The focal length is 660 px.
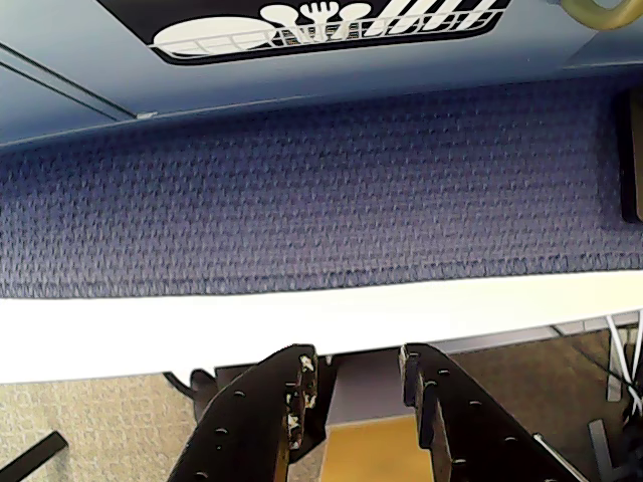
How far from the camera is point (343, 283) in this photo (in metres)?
0.312

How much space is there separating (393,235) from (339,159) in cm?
4.3

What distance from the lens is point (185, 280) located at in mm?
310

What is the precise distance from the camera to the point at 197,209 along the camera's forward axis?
1.000ft

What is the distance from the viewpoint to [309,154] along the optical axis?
0.990 feet

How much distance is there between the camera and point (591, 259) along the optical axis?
310mm

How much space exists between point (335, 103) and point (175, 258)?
0.104m

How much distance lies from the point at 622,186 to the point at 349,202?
0.130 meters

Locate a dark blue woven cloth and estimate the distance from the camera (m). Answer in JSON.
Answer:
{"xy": [322, 192], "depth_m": 0.304}

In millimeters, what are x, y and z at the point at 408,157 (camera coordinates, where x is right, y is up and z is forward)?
(29, 37, 302)

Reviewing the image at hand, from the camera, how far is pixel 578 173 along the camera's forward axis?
0.304 m

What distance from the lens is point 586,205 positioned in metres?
0.306

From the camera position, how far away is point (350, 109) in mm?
300

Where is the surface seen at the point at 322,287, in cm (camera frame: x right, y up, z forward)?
(-1.1, -2.3, 31.3)

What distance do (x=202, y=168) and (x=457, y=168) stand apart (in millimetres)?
118
